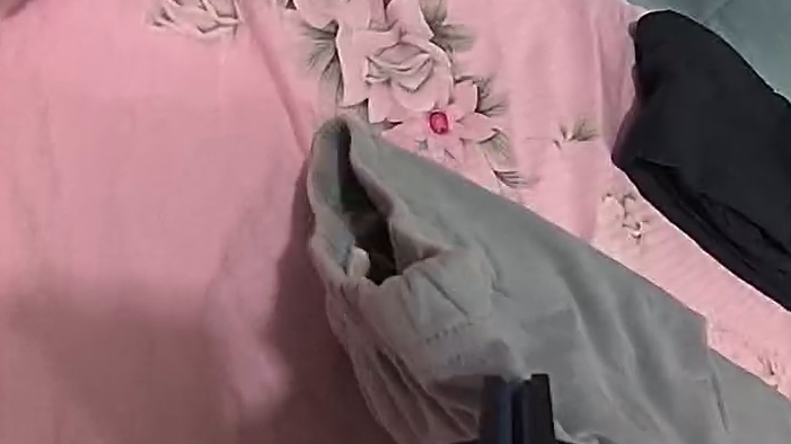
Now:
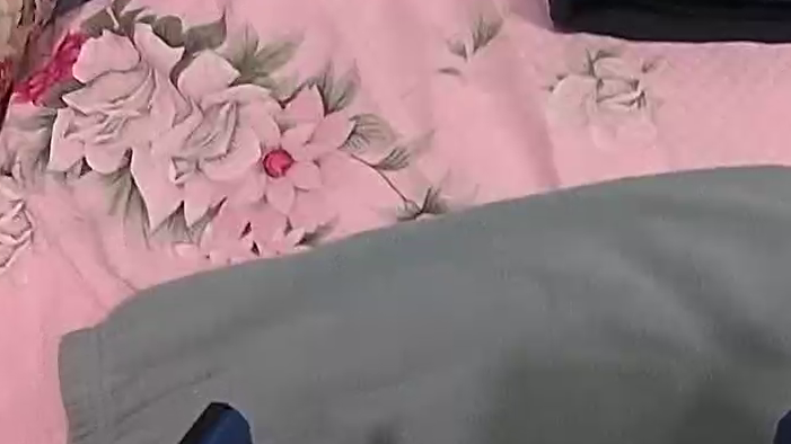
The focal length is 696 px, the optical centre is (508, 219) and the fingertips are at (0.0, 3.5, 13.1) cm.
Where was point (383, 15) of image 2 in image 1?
[526, 63]
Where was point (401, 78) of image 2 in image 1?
[530, 125]
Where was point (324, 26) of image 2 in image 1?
[492, 41]
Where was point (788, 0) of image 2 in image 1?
[732, 238]
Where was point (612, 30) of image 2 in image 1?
[639, 184]
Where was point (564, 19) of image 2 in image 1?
[622, 159]
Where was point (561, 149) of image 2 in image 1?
[597, 241]
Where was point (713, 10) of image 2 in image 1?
[692, 213]
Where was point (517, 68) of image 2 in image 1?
[593, 172]
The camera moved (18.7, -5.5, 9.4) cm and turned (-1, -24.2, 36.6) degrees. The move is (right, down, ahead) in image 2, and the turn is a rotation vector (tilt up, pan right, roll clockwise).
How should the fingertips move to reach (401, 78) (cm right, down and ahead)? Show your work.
Match in image 1: (530, 125)
Lens distortion: small
Without the rotation = (530, 125) rotated by (1, 24.2, -36.6) degrees = (752, 13)
Disparity in x = 752 − 401 = 351 px
Pixels from centre = 752 − 508 = 244 px
Depth = (focal length × move right − pixels from centre × move ahead) ÷ disparity = (696 × 18.7 − 244 × 9.4) ÷ 351 = (13015.2 − 2293.6) ÷ 351 = 10721.6 ÷ 351 = 30.5 cm
Right of the camera ≈ -4.8 cm
Down from the camera ≈ -6.3 cm
Offset = (right, down, depth) − fingertips = (-4.8, -6.3, 30.5) − (0.0, 3.5, 13.1) = (-4.8, -9.8, 17.4) cm
Between the fingers? no
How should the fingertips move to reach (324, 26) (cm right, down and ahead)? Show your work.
Match in image 1: (492, 41)
Lens distortion: small
Without the rotation = (492, 41) rotated by (1, 24.2, -36.6) degrees = (663, -27)
Disparity in x = 663 − 324 = 339 px
Pixels from centre = 663 − 508 = 155 px
Depth = (focal length × move right − pixels from centre × move ahead) ÷ disparity = (696 × 18.7 − 155 × 9.4) ÷ 339 = (13015.2 − 1457) ÷ 339 = 11558.2 ÷ 339 = 34.1 cm
Right of the camera ≈ -9.5 cm
Down from the camera ≈ -10.0 cm
Offset = (right, down, depth) − fingertips = (-9.5, -10.0, 34.1) − (0.0, 3.5, 13.1) = (-9.5, -13.5, 21.0) cm
Between the fingers? no
